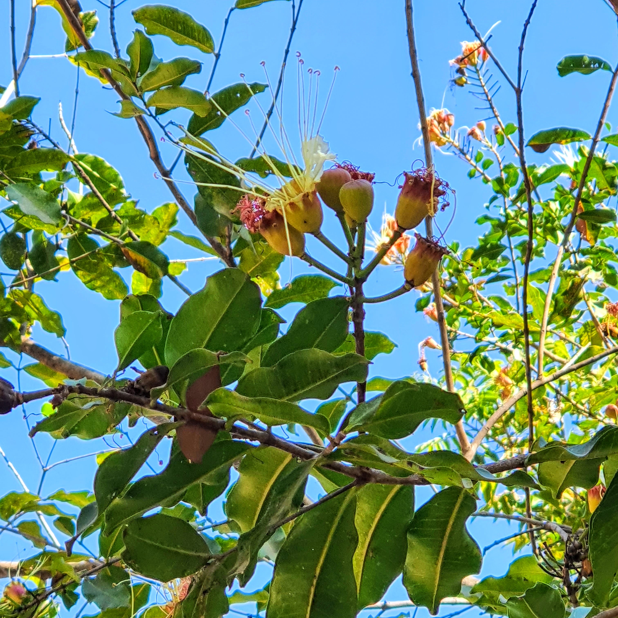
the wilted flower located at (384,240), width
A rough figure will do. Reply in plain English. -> roughly 3 centimetres
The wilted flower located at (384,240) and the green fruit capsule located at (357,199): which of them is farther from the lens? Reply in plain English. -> The wilted flower is the farther one.
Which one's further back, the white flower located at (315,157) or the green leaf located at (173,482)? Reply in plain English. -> the white flower
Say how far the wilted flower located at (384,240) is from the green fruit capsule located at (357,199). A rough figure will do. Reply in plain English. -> It's about 32 centimetres.
